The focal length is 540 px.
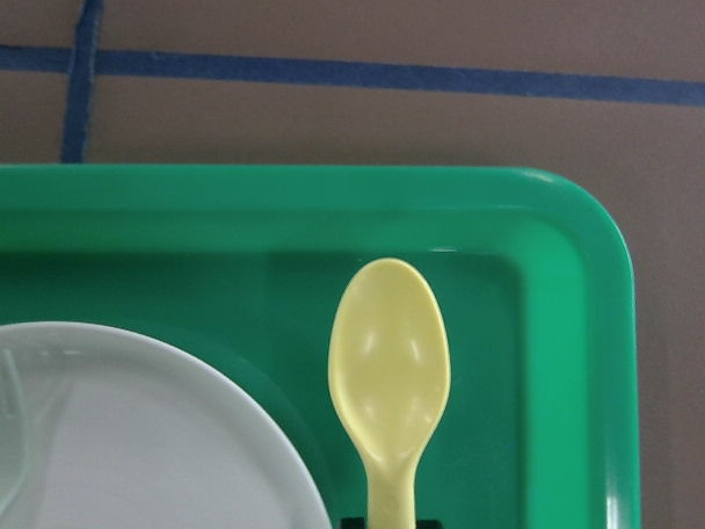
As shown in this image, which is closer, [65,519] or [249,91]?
[65,519]

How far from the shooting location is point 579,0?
212mm

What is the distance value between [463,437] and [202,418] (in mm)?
91

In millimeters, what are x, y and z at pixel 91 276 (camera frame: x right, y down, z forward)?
(-92, 4, 191)

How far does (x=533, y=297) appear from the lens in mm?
194

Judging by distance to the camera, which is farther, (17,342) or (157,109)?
(157,109)

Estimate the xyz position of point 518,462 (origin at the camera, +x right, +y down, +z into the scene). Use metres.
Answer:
(0.059, 0.070, 0.192)

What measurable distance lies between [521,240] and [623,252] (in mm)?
32

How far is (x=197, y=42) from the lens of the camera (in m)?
0.204

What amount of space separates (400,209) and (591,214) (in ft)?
0.198

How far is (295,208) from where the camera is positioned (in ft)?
0.541

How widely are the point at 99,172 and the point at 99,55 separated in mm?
67

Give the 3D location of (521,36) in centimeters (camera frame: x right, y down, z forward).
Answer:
(6.6, -8.9, 21.0)

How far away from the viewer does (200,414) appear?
0.586ft

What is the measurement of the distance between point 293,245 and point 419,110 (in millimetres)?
71

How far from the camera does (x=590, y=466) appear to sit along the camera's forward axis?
6.64 inches

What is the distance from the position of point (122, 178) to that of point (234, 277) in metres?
0.051

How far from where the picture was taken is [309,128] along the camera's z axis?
20.4 centimetres

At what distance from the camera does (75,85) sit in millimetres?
201

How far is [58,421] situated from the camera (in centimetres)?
18.0

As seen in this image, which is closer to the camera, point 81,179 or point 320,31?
point 81,179
